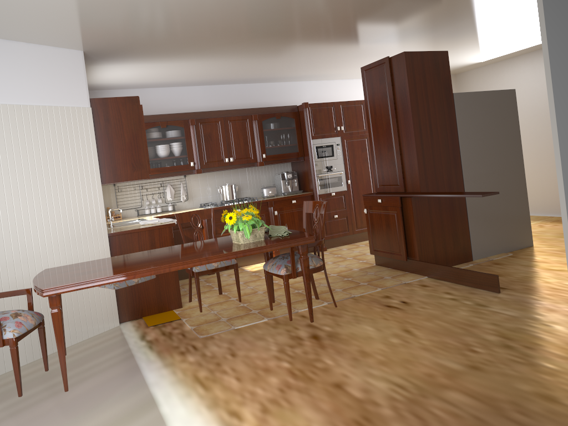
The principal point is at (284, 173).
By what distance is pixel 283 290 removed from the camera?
4.82 meters

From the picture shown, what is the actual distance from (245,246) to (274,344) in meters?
0.86

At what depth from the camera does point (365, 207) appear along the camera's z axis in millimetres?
5390

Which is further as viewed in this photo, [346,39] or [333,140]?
[333,140]

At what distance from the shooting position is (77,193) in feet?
13.6

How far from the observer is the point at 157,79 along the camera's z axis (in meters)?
5.93

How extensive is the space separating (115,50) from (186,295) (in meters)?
2.54

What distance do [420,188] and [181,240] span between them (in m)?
2.88

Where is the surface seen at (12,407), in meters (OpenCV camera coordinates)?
(-1.61, 1.39, 2.91)

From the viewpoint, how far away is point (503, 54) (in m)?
7.20

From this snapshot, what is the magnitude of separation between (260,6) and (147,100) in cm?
312

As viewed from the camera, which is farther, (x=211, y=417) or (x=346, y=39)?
(x=346, y=39)

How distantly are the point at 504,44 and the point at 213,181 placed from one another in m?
4.26

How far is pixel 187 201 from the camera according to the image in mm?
6554

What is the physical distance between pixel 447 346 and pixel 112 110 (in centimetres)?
338

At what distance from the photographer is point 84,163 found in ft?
13.8

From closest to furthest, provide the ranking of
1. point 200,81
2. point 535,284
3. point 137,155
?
1. point 535,284
2. point 137,155
3. point 200,81

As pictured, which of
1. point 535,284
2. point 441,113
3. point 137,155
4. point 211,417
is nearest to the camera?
point 211,417

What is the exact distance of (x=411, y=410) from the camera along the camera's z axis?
2.34m

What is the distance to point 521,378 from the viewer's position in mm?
2509

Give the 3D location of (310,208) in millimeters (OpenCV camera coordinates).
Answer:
(195, 259, 3627)

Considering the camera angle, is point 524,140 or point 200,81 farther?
point 524,140

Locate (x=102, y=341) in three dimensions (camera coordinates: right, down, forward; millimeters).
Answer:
(-1465, 1356, 3967)
